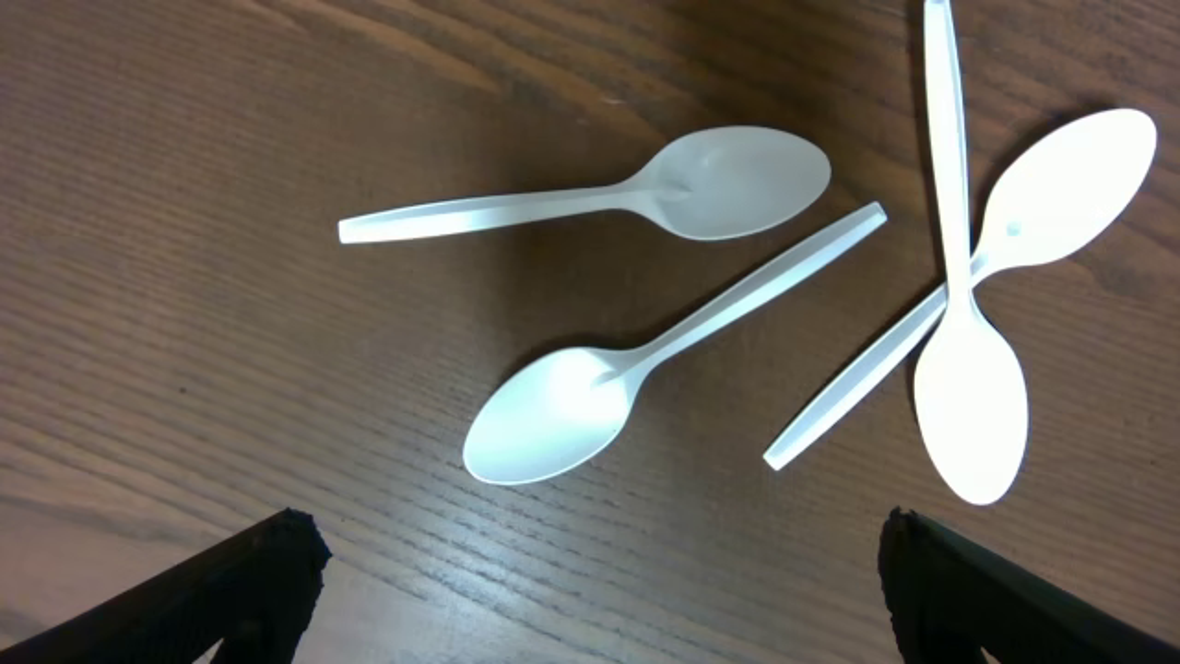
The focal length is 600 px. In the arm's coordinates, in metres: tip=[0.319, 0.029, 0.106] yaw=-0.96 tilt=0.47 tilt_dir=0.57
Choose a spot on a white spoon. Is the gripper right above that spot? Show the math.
White spoon: pixel (1066, 187)
Going straight down, the gripper lands at: (584, 436)
Offset right in the picture ≈ 0.164 m
Offset up in the picture ≈ 0.086 m
Picture right, in the arm's axes = (cos(yaw), sin(yaw)) = (cos(-0.96), sin(-0.96)) = (0.574, -0.819)
Picture up, in the arm's axes = (-sin(yaw), cos(yaw)) = (0.819, 0.574)
Move = offset right × picture right + offset up × picture up = 0.164 × (0.574, -0.819) + 0.086 × (0.819, 0.574) = (0.165, -0.085) m
Goal = tip + move = (0.319, 0.029) + (0.165, -0.085) = (0.484, -0.056) m
Distance to move = √(0.165² + (-0.085)²) = 0.186 m
Lined up (within 0.02 m)? 0.186 ≥ 0.02, so no
